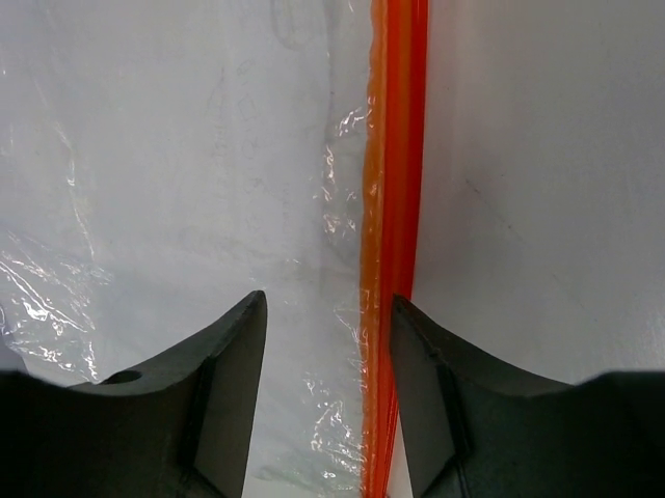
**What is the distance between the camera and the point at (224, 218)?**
about 8 inches

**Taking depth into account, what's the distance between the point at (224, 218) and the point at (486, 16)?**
about 5 inches

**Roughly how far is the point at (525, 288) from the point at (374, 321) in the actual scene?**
about 2 inches

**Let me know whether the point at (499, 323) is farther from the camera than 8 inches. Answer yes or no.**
no

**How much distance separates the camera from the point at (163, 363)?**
about 3 inches

